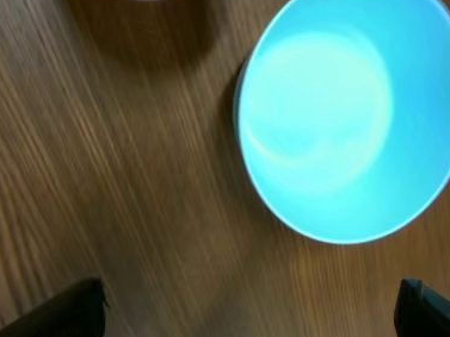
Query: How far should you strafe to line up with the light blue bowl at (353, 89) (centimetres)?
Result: Right by 5.8 centimetres
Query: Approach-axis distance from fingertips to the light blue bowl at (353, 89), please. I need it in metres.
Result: About 0.145 metres
